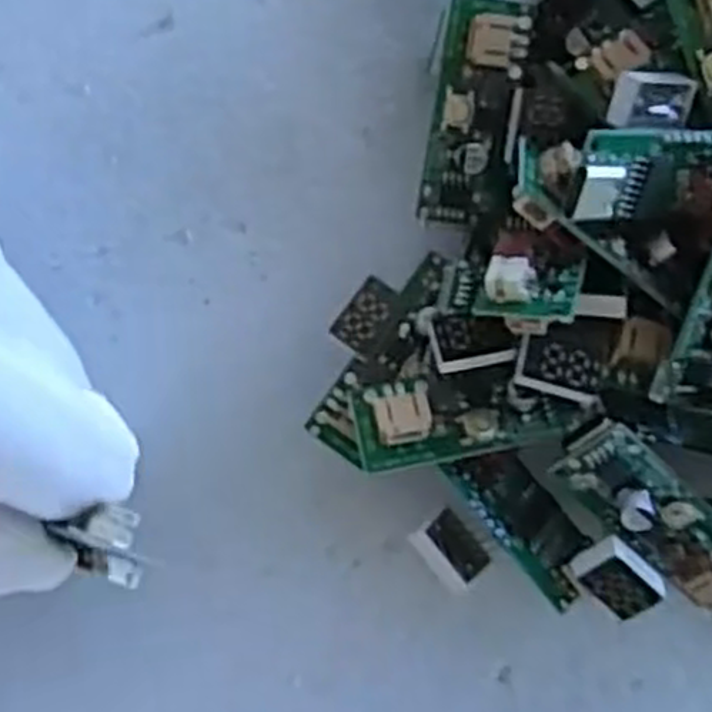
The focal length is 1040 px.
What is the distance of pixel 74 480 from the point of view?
0.503 feet

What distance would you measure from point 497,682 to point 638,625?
2.5cm

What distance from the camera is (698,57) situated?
160 mm

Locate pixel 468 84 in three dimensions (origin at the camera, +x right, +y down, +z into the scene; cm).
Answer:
(1.9, -4.5, 17.1)

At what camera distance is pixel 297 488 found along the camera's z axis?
7.22 inches

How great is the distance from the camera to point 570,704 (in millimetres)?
179

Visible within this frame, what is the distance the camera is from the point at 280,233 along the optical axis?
19.0cm

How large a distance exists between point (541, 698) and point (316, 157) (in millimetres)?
100

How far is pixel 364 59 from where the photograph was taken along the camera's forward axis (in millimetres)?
192

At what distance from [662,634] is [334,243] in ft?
0.283

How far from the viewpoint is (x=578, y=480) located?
168mm

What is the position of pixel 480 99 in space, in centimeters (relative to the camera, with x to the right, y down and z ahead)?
(2.0, -4.3, 17.1)

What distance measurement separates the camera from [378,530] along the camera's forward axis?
183mm

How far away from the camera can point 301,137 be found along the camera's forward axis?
190 millimetres

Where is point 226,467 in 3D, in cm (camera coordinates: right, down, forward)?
(-2.3, 1.9, 18.4)

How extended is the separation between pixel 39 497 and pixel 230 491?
0.131ft

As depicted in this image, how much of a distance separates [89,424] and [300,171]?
0.063 m
